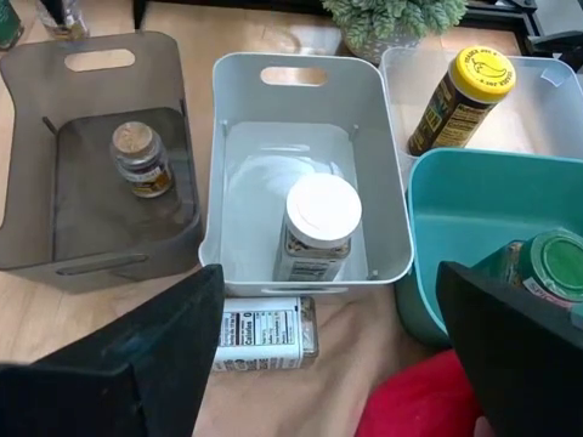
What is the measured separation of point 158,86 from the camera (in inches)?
14.60

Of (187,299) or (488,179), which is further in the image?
(488,179)

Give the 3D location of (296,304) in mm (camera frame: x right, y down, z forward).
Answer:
(4, 59, 273)

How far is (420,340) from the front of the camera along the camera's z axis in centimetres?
29.9

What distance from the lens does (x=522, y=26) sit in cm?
48.5

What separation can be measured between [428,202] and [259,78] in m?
0.185

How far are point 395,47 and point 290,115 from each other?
0.115m

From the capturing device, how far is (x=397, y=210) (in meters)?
0.287

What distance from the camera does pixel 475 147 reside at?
15.97 inches

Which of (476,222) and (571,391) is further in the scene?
(476,222)

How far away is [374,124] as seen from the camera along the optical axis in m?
0.340

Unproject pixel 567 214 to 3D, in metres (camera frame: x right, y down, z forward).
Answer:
(0.248, -0.004, 0.353)

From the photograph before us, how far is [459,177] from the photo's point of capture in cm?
32.7

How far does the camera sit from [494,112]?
0.429 meters

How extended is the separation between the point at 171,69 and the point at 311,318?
25.3 cm

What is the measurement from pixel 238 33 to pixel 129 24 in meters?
0.125

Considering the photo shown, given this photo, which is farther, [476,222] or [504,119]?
[504,119]

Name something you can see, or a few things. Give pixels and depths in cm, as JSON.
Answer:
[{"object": "white bin", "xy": [230, 145], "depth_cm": 37.7}, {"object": "green-lidded jar", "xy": [559, 267], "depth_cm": 22.9}, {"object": "white-lidded jar", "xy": [322, 225], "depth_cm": 22.8}, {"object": "yellow-lidded jar", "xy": [463, 90], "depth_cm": 30.4}]
